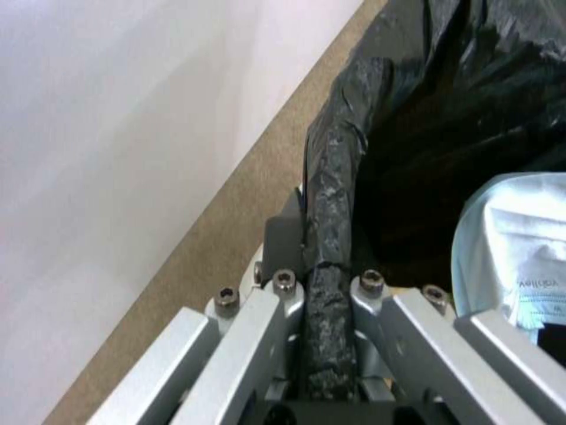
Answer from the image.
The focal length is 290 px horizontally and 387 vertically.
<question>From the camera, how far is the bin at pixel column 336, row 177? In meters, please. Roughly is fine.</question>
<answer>0.12 meters</answer>
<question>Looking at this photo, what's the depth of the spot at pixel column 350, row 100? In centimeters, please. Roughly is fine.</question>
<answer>13 centimeters</answer>
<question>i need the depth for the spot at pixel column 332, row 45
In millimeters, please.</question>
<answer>703 millimeters</answer>
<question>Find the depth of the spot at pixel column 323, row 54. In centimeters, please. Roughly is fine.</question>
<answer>69 centimeters</answer>
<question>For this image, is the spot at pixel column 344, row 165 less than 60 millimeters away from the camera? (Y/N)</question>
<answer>N</answer>
